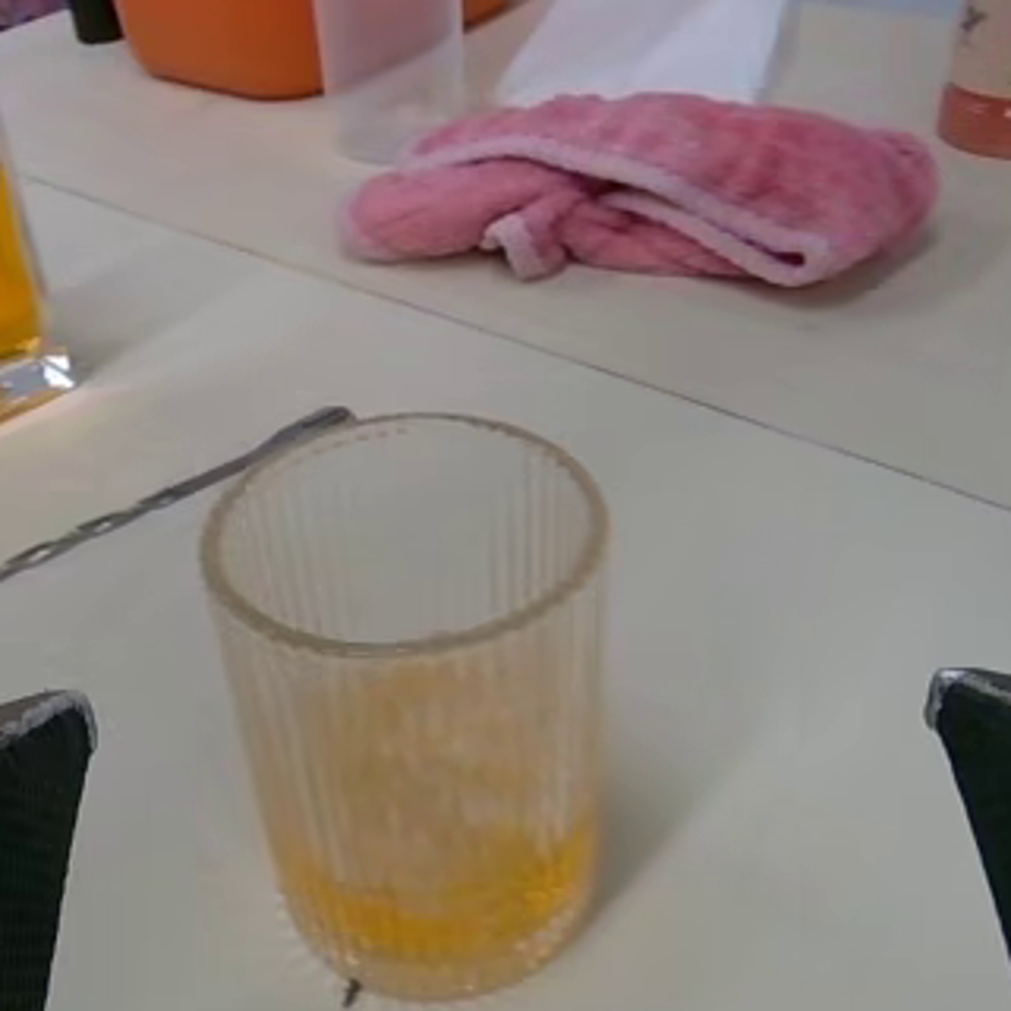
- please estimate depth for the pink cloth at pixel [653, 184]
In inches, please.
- 17.7 in
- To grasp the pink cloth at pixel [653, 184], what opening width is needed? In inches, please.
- 2.6 in
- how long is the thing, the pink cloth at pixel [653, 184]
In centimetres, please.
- 21.3 cm
